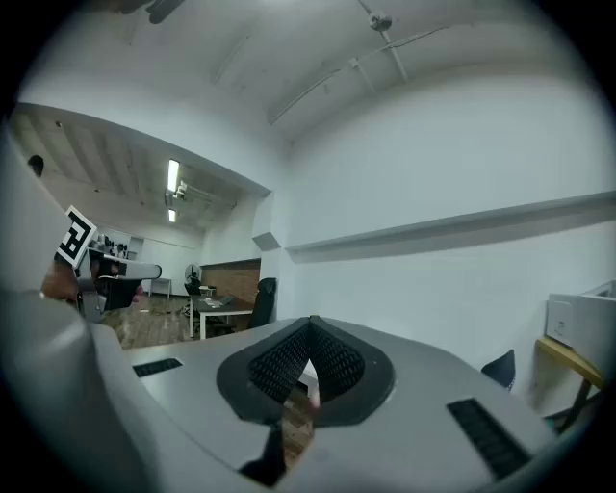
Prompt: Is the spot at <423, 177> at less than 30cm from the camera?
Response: No.

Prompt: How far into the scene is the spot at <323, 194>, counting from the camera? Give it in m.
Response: ~1.261m.

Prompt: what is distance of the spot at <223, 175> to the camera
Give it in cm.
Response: ~129.1cm.

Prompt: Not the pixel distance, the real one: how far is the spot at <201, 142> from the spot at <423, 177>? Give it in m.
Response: ~1.780m.

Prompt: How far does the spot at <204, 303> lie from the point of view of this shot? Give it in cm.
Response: ~154.6cm.

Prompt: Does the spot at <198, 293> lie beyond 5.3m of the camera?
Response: No.

